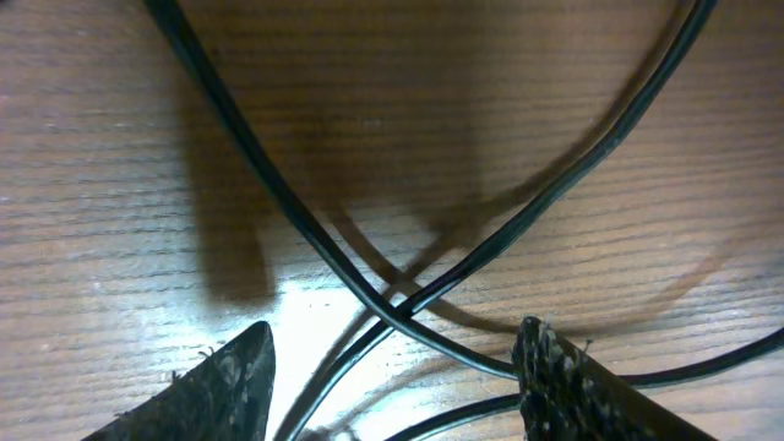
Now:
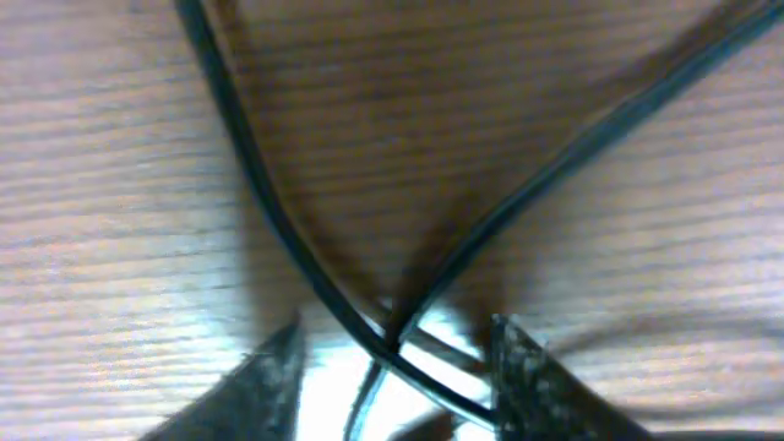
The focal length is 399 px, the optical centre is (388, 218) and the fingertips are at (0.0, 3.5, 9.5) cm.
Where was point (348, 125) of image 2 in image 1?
[383, 166]
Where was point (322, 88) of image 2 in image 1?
[367, 137]
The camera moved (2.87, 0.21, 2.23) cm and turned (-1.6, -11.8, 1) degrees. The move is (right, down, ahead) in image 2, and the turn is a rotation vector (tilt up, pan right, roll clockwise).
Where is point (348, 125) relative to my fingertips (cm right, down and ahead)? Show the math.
In image 1: (383, 166)
Lens distortion: small
With the camera's turn undone = (383, 166) rotated by (1.6, 11.8, -1) degrees = (465, 153)
Parallax in x = 465 − 348 = 117 px
Pixels from centre = 465 − 388 = 77 px
Depth = (focal length × move right − pixels from centre × move ahead) ÷ parallax = (399 × 2.87 − 77 × 2.23) ÷ 117 = (1145.13 − 171.71) ÷ 117 = 973.42 ÷ 117 = 8.3 cm
Right of the camera = (x − centre x) × depth ÷ focal length = (348 − 388) × 8.3 ÷ 399 = -0.8 cm
Down from the camera = (y − centre y) × depth ÷ focal length = (125 − 218) × 8.3 ÷ 399 = -1.9 cm
From the fingertips = (right, down, depth) − fingertips = (-0.8, -1.9, 8.3) − (0.0, 3.5, 9.5) = (-0.8, -5.4, -1.2) cm
Is that point where the fingertips would close? no
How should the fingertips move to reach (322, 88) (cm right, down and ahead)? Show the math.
In image 1: (367, 137)
Lens distortion: small
With the camera's turn undone = (367, 137) rotated by (1.6, 11.8, -1) degrees = (448, 124)
Parallax in x = 448 − 322 = 126 px
Pixels from centre = 448 − 388 = 60 px
Depth = (focal length × move right − pixels from centre × move ahead) ÷ parallax = (399 × 2.87 − 60 × 2.23) ÷ 126 = (1145.13 − 133.8) ÷ 126 = 1011.33 ÷ 126 = 8.0 cm
Right of the camera = (x − centre x) × depth ÷ focal length = (322 − 388) × 8.0 ÷ 399 = -1.3 cm
Down from the camera = (y − centre y) × depth ÷ focal length = (88 − 218) × 8.0 ÷ 399 = -2.6 cm
From the fingertips = (right, down, depth) − fingertips = (-1.3, -2.6, 8.0) − (0.0, 3.5, 9.5) = (-1.3, -6.1, -1.5) cm
Is that point where the fingertips would close? no
